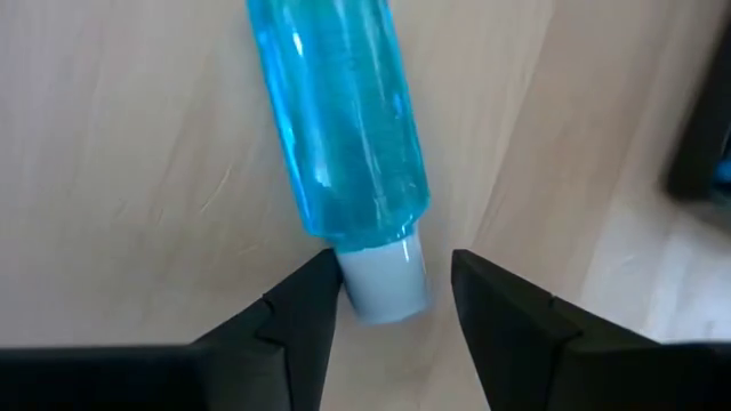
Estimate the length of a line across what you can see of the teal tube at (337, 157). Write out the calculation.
True size ≈ 3.3 cm
Edge pixels: (288, 169), (418, 139)
Apparent size = sqrt((418 - 288)^2 + (169 - 139)^2) = 133 px
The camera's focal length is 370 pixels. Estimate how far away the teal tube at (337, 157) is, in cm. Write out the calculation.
Depth = focal length * true size / apparent size = 370 * 3.3 / 133 = 9.2 cm
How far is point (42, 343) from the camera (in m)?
0.09
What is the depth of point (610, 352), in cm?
4.9
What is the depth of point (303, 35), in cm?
8.0
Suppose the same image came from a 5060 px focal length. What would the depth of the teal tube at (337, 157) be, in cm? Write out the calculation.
Depth = focal length * true size / apparent size = 5060 * 3.3 / 133 = 125.5 cm
